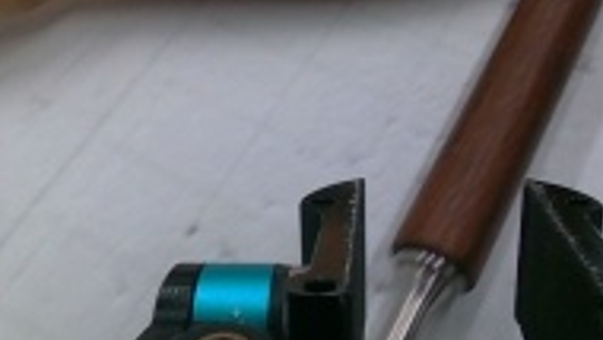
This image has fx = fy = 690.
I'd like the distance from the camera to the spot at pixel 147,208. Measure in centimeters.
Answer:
Approx. 14.2cm.
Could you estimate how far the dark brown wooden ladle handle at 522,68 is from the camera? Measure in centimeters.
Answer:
Approx. 14.1cm.
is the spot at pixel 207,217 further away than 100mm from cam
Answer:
Yes.
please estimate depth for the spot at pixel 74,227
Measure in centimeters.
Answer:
Approx. 14.0cm.
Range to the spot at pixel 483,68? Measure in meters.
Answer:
Approx. 0.148m.
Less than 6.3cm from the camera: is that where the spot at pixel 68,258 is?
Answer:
No.
